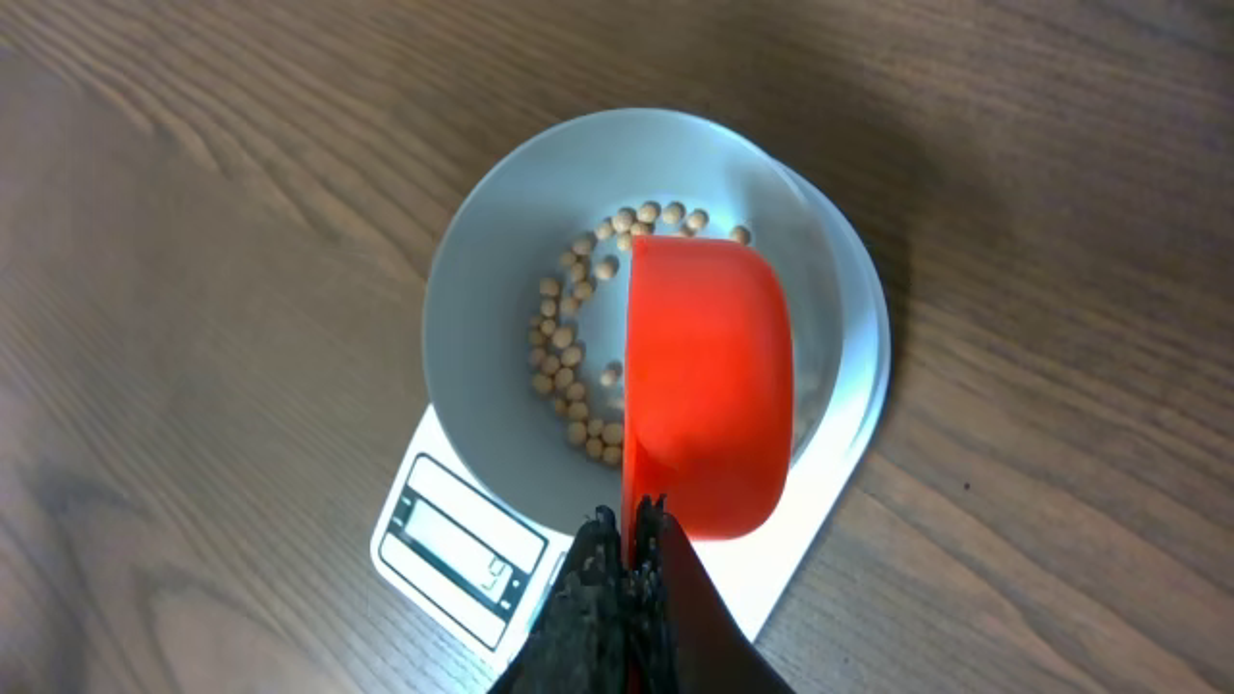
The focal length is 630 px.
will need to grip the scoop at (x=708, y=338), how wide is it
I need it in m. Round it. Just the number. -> 0.03
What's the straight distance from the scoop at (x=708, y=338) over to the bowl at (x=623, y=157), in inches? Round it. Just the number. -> 4
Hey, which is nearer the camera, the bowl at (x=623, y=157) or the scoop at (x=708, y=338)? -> scoop
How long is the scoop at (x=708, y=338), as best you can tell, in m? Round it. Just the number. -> 0.06
